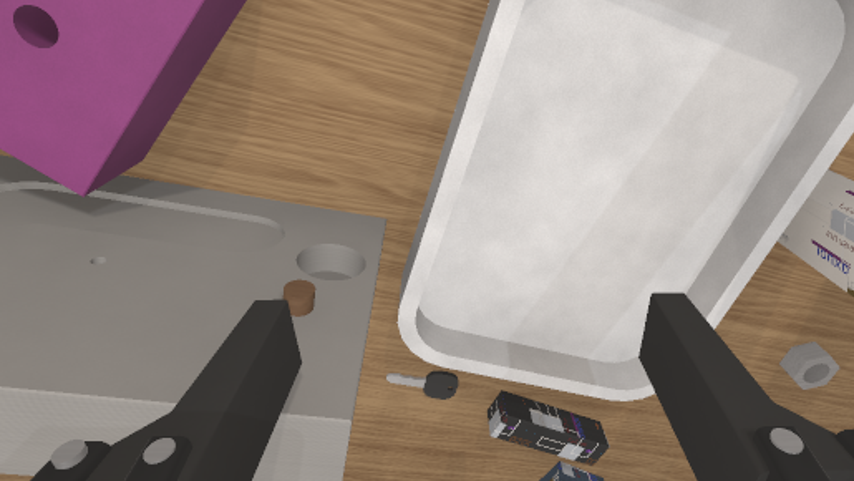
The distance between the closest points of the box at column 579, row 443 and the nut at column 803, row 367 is 12.3 centimetres.
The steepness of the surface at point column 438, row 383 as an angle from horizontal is 1°.
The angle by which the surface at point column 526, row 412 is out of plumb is 1°.
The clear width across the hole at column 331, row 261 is 2.8 centimetres.
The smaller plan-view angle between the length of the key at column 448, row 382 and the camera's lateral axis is 14°.
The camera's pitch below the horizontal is 61°.
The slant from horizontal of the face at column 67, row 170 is 0°.
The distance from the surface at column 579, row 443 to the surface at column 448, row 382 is 9.4 centimetres.
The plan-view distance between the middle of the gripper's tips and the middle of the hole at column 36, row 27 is 15.3 centimetres.
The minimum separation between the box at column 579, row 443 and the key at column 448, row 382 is 2.7 centimetres.
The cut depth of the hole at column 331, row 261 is 1.5 centimetres.
